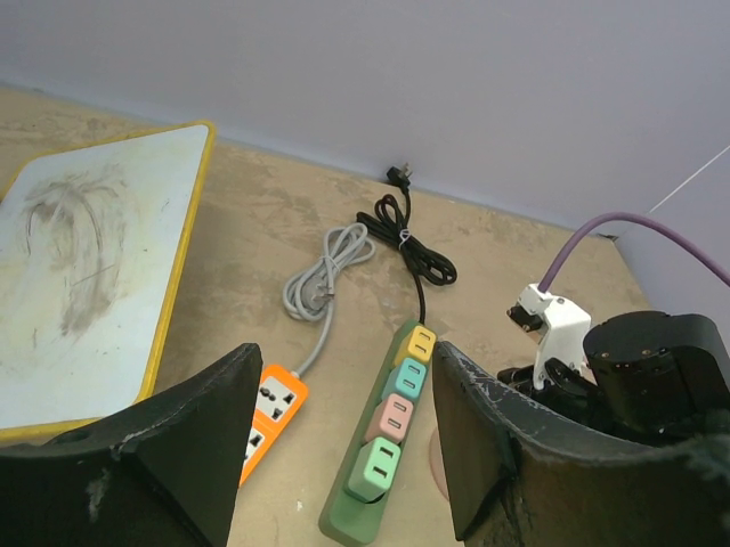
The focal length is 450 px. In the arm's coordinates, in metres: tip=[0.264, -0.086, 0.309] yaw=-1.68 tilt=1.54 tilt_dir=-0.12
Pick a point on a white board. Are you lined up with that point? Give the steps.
White board: pixel (95, 219)
Going straight down, the gripper lands at: (219, 528)
Error right in the picture ≈ -0.160 m
Error up in the picture ≈ 0.204 m
Picture right, in the arm's axes = (cos(yaw), sin(yaw)) = (cos(-1.68), sin(-1.68)) = (-0.109, -0.994)
Picture up, in the arm's axes = (-sin(yaw), cos(yaw)) = (0.994, -0.109)
Move = error right · picture right + error up · picture up = -0.160 · (-0.109, -0.994) + 0.204 · (0.994, -0.109) = (0.220, 0.137) m
Target = tip + move = (0.264, -0.086) + (0.220, 0.137) = (0.484, 0.051) m
Distance to move = √(0.220² + 0.137²) = 0.259 m
Lined up (within 0.02 m)? 0.259 ≥ 0.02, so no
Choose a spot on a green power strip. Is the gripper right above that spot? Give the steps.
Green power strip: pixel (348, 519)
Going straight down, the gripper lands at: (219, 528)
Error right in the picture ≈ 0.102 m
Error up in the picture ≈ 0.009 m
Picture right, in the arm's axes = (cos(yaw), sin(yaw)) = (cos(-1.68), sin(-1.68)) = (-0.109, -0.994)
Picture up, in the arm's axes = (-sin(yaw), cos(yaw)) = (0.994, -0.109)
Move = error right · picture right + error up · picture up = 0.102 · (-0.109, -0.994) + 0.009 · (0.994, -0.109) = (-0.002, -0.102) m
Target = tip + move = (0.264, -0.086) + (-0.002, -0.102) = (0.262, -0.188) m
Distance to move = √((-0.002)² + (-0.102)²) = 0.102 m
Lined up (within 0.02 m)? 0.102 ≥ 0.02, so no
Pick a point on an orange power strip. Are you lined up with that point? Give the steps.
Orange power strip: pixel (282, 392)
Going straight down, the gripper lands at: (219, 528)
Error right in the picture ≈ 0.031 m
Error up in the picture ≈ 0.110 m
Picture right, in the arm's axes = (cos(yaw), sin(yaw)) = (cos(-1.68), sin(-1.68)) = (-0.109, -0.994)
Picture up, in the arm's axes = (-sin(yaw), cos(yaw)) = (0.994, -0.109)
Move = error right · picture right + error up · picture up = 0.031 · (-0.109, -0.994) + 0.110 · (0.994, -0.109) = (0.106, -0.043) m
Target = tip + move = (0.264, -0.086) + (0.106, -0.043) = (0.370, -0.129) m
Distance to move = √(0.106² + (-0.043)²) = 0.114 m
Lined up (within 0.02 m)? 0.114 ≥ 0.02, so no
